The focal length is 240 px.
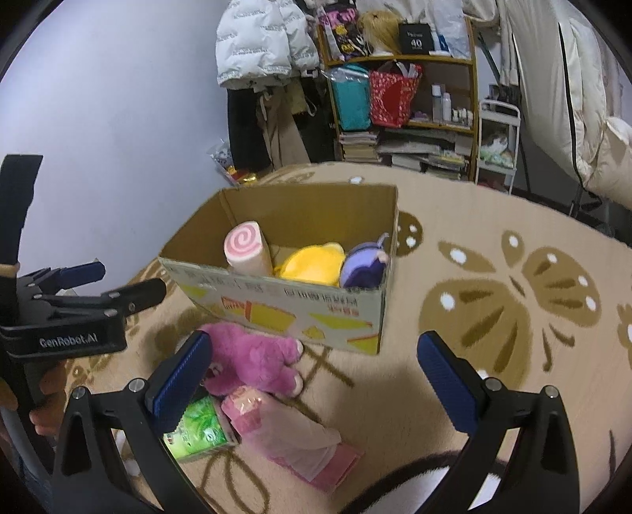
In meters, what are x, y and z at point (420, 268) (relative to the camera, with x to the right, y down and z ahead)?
(0.136, 0.008, 0.296)

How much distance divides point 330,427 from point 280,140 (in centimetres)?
123.4

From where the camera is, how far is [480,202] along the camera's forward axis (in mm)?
389

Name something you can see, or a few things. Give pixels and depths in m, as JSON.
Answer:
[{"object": "pink packet", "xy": [292, 438], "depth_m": 0.160}, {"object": "pink swirl roll plush", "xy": [247, 248], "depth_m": 0.294}, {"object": "green packet", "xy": [196, 431], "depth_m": 0.165}, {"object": "magenta bear plush", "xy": [252, 359], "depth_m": 0.195}, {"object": "cardboard box", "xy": [283, 313], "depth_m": 0.216}, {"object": "yellow plush", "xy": [311, 262], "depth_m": 0.276}]

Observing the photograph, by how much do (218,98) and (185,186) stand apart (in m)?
0.53

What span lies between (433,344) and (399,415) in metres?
0.14

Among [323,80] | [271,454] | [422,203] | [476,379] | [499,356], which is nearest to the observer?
[476,379]

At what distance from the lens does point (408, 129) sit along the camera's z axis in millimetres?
967

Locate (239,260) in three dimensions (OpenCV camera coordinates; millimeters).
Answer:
(-92, -2, 287)

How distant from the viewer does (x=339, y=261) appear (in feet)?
0.89

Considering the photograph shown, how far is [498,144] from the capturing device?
29.89 inches

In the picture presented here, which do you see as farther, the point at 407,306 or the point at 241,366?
the point at 407,306

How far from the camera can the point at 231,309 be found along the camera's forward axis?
25.5 centimetres

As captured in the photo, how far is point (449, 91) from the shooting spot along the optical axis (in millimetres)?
845

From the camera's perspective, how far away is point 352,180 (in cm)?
51.3

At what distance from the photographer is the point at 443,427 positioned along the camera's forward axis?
0.16 m

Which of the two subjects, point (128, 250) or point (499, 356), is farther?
point (128, 250)

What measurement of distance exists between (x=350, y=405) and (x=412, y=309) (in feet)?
0.41
